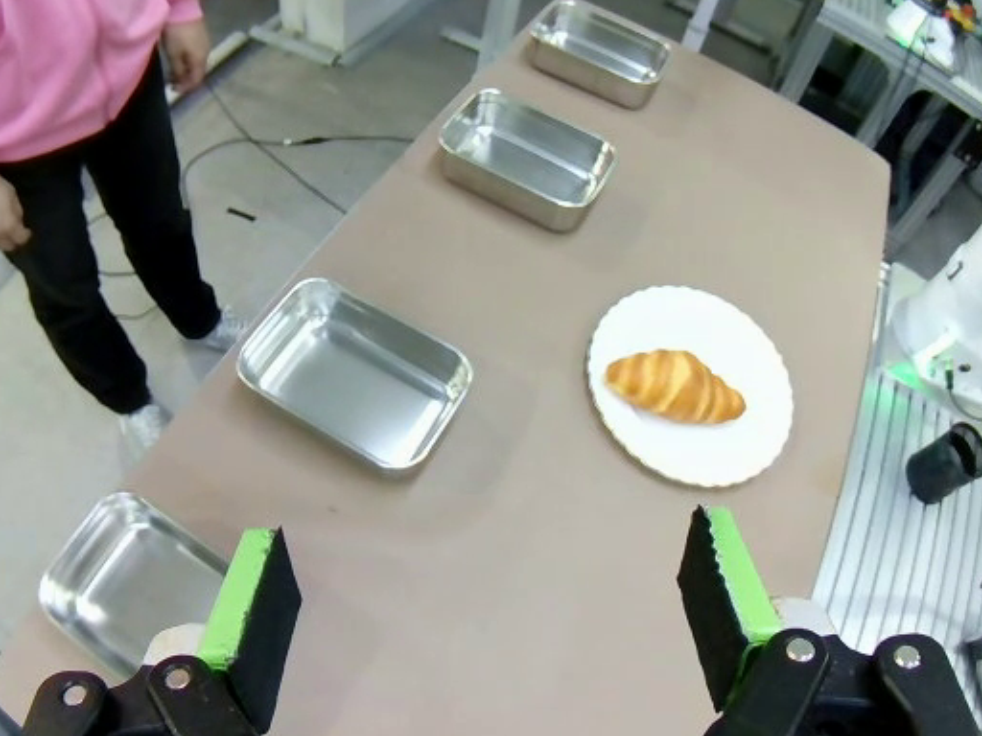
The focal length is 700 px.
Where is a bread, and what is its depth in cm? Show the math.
Pixel: (674, 384)
Edges: (671, 420), (678, 351)
Size in pixels = √((678 − 671)² + (420 − 351)²) = 69 px
Physical size ≈ 6.6 cm
Distance from the camera = focal length × physical size ÷ size in pixels = 700 × 6.6 ÷ 69 = 67.0 cm
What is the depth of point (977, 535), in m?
0.774
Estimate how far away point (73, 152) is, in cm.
87.1
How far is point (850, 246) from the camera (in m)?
0.807
